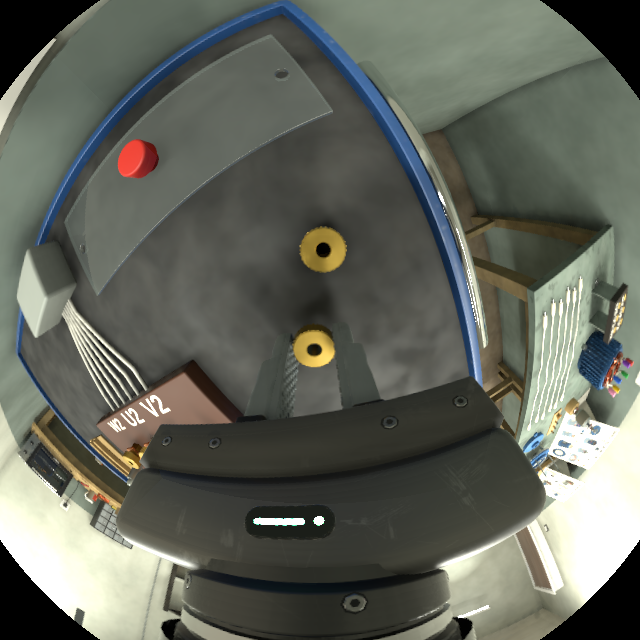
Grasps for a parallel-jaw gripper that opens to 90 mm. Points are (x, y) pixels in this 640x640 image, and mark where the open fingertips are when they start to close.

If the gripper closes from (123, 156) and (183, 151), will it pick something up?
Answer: Yes

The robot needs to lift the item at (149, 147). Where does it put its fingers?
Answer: [[138, 193], [162, 131]]

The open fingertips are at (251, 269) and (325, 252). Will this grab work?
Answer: No

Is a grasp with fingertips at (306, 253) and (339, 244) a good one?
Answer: No

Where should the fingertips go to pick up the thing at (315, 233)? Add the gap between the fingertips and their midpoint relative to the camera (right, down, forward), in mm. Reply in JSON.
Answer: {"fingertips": [[285, 259], [360, 238]], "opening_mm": 48, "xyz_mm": [2, -44, 139]}

